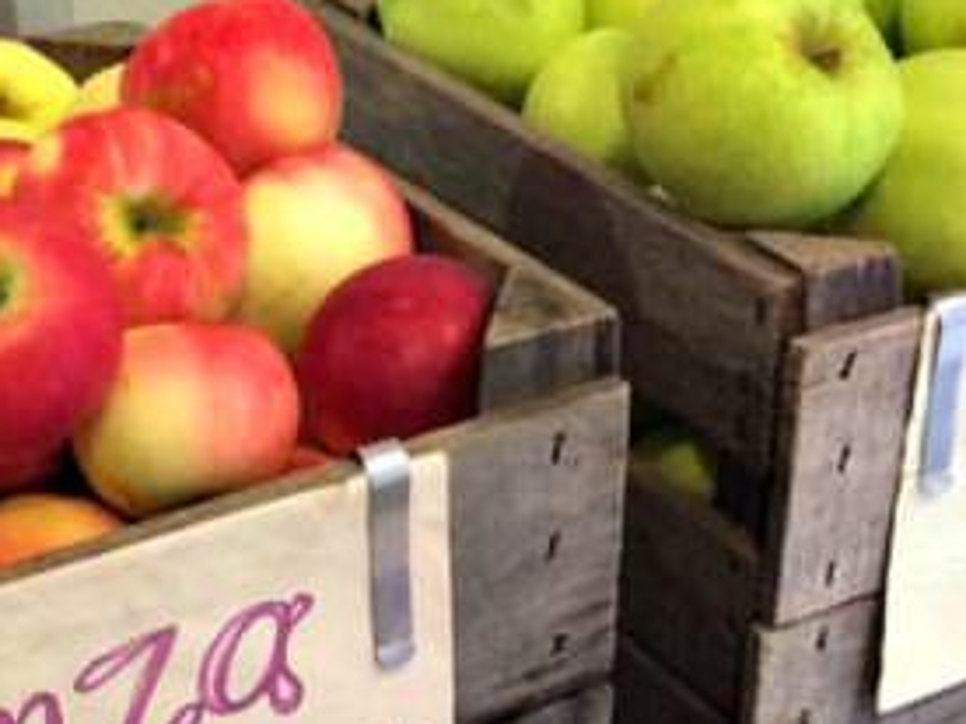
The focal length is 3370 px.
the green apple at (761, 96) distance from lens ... 96.0 centimetres.
